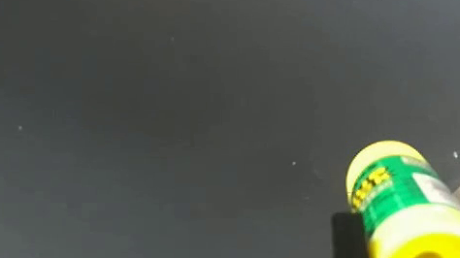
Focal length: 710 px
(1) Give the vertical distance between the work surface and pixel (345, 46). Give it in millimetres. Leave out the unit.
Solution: 0
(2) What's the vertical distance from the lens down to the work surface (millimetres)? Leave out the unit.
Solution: 334
